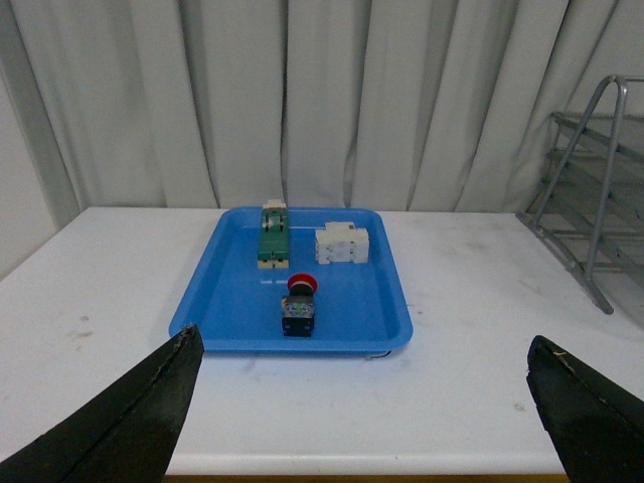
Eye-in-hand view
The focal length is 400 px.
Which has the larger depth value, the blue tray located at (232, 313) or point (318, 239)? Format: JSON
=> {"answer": "point (318, 239)"}
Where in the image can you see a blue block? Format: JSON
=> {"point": null}
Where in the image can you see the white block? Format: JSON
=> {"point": [341, 245]}
